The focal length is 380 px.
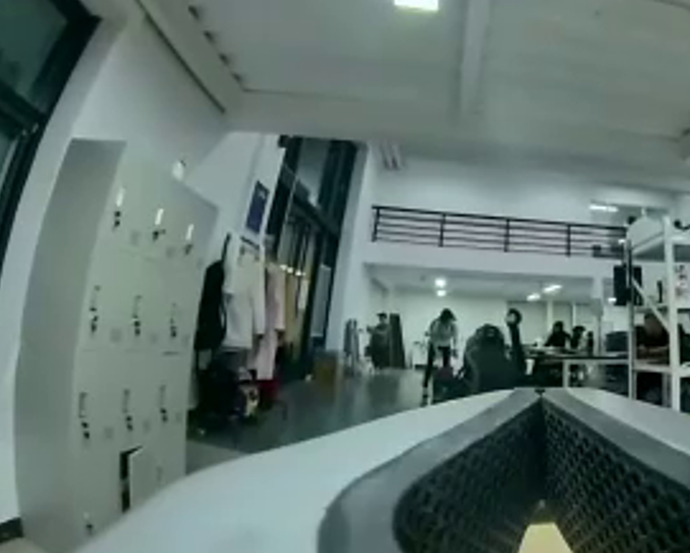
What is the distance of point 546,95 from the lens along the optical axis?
2.159 metres

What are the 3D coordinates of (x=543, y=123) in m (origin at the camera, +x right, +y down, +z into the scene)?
(1.376, -1.117, 2.414)

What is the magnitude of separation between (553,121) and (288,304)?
2.945m

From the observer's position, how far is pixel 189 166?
288.2 centimetres

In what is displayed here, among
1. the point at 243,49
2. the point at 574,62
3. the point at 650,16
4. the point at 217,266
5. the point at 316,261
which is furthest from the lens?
the point at 316,261

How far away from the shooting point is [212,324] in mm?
3067

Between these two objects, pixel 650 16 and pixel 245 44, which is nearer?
pixel 650 16

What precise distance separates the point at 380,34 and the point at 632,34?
147.5cm

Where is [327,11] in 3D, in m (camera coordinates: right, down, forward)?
(-0.217, -1.455, 2.000)

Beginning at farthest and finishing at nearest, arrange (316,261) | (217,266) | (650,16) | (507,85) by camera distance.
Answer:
(316,261) > (217,266) > (507,85) > (650,16)

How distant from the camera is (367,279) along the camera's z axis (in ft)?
17.617

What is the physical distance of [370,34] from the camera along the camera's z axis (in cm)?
209.9

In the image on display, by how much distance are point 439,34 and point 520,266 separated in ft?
10.389

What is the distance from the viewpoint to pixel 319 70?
2593mm

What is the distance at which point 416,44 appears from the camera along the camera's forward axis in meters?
2.068

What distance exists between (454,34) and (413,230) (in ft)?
10.047

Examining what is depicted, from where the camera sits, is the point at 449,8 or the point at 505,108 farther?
the point at 505,108

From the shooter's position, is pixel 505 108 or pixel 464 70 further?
pixel 505 108

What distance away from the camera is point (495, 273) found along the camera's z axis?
174.92 inches

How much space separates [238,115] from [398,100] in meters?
1.285

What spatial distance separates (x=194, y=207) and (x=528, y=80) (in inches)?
85.06

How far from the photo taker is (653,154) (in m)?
2.204

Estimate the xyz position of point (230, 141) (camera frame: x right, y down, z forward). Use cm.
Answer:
(-99.0, -105.6, 330.5)
